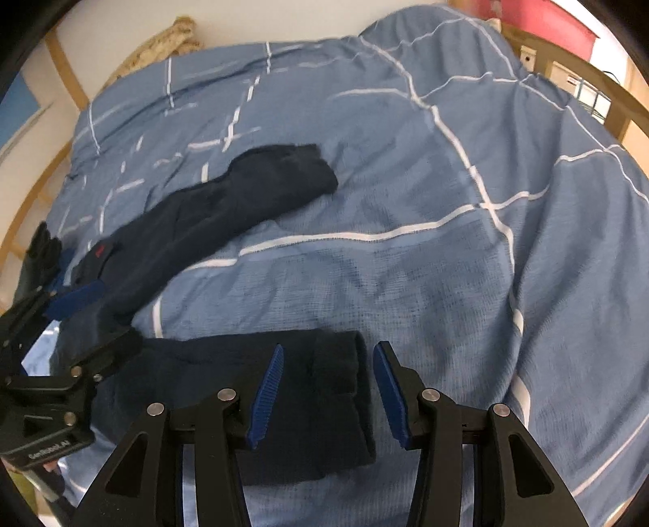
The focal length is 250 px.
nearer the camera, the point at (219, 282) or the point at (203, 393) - the point at (203, 393)
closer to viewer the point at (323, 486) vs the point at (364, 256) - the point at (323, 486)
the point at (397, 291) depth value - 17.6 cm
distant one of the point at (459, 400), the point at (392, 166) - the point at (392, 166)
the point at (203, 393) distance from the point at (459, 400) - 16.7 cm
